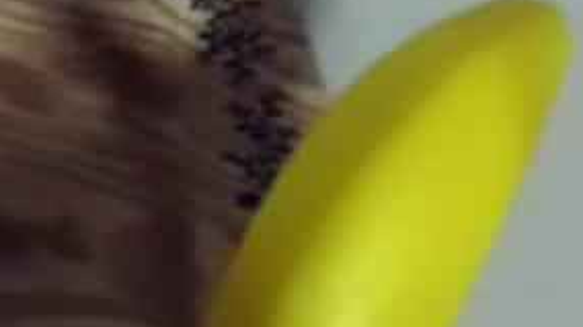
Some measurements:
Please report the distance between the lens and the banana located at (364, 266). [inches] 3.8 in.
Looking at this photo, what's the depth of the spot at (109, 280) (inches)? 8.6 in.
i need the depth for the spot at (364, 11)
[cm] 24.0 cm.
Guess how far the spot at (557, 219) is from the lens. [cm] 27.9 cm.
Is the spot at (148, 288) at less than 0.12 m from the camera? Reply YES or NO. NO.
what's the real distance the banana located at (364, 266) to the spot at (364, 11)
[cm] 15.5 cm.
